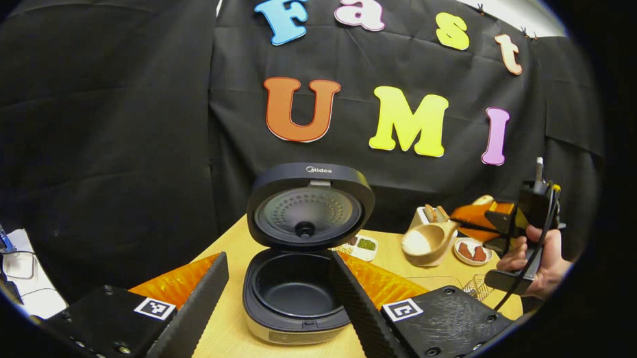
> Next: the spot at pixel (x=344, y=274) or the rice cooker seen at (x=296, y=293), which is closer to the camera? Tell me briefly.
The spot at pixel (x=344, y=274) is closer.
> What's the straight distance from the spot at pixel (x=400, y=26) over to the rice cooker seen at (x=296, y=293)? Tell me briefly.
They're about 1102 mm apart.
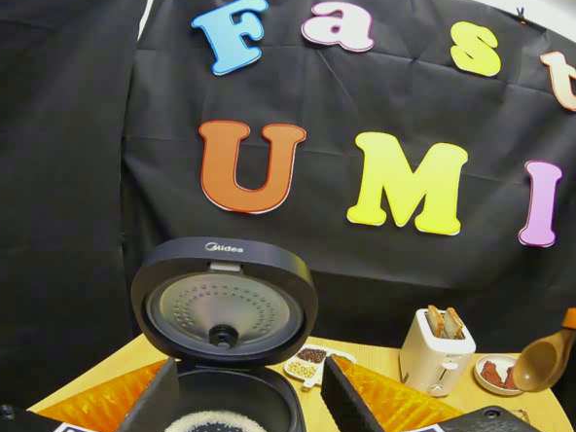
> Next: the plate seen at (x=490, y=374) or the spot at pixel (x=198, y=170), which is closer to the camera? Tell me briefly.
The plate seen at (x=490, y=374) is closer.
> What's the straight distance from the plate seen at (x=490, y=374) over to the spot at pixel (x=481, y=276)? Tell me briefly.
They're about 345 mm apart.
